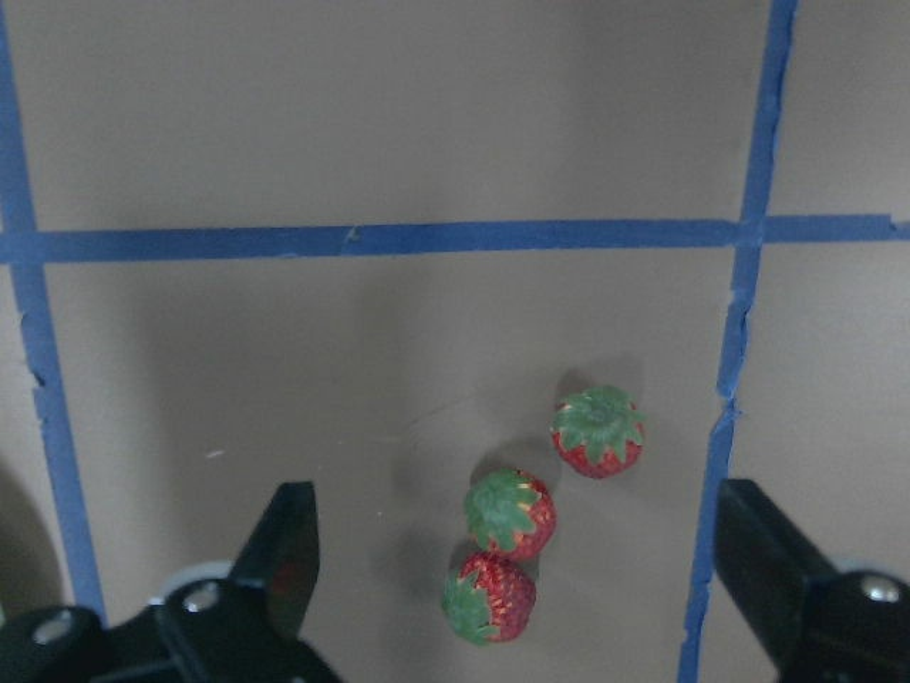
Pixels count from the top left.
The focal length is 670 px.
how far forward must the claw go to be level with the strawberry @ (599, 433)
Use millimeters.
roughly 61 mm
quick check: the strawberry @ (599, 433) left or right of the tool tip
right
